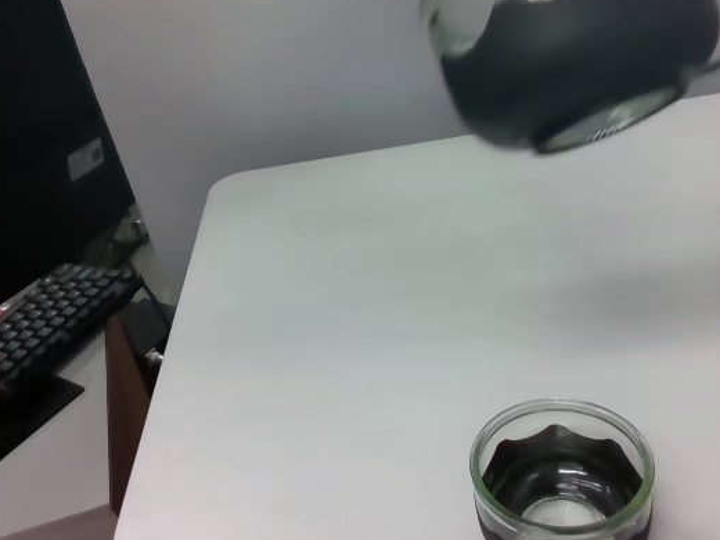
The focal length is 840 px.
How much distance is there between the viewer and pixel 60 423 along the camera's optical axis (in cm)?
82.9

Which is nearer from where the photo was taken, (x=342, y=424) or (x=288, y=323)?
(x=342, y=424)

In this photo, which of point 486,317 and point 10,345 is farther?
point 10,345

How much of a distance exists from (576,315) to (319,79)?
1.191 ft

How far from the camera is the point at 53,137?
83.0 cm

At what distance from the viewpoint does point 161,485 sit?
1.483 feet

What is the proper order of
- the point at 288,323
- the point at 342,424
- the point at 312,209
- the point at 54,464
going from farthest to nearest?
the point at 54,464 > the point at 312,209 > the point at 288,323 > the point at 342,424

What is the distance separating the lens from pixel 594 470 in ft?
1.284

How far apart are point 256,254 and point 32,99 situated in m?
0.320

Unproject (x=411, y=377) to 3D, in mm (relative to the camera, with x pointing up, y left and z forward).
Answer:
(-62, -30, 485)

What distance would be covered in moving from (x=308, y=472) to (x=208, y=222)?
0.302 metres

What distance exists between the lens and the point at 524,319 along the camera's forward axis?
51.0 cm

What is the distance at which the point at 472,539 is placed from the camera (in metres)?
0.386

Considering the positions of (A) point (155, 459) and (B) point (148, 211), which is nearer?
(A) point (155, 459)

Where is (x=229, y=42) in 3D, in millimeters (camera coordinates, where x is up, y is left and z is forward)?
(202, 116, 743)

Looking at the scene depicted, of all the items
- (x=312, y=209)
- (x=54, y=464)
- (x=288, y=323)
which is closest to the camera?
(x=288, y=323)

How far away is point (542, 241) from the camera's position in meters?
0.574

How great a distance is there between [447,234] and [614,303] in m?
0.141

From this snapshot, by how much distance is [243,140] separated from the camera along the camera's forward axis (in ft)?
2.618

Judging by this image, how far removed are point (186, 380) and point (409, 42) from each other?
0.370m

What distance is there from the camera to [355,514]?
0.411 m

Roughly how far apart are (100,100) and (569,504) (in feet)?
1.927

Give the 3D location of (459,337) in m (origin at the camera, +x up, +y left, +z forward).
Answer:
(-0.041, -0.060, 0.507)
